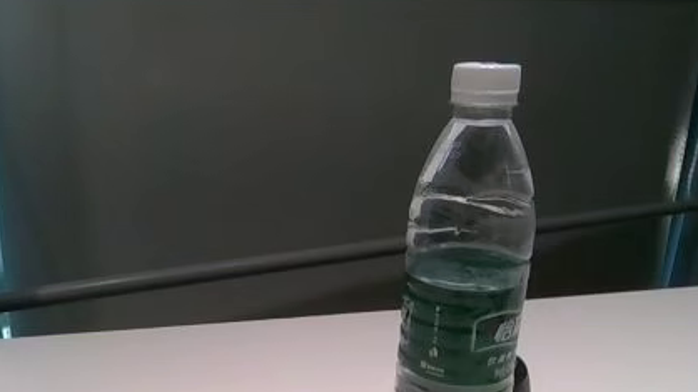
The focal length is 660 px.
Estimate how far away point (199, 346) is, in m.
0.53
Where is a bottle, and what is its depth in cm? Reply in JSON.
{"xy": [470, 237], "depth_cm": 31.1}
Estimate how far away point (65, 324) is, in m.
1.00
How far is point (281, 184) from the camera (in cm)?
102.9
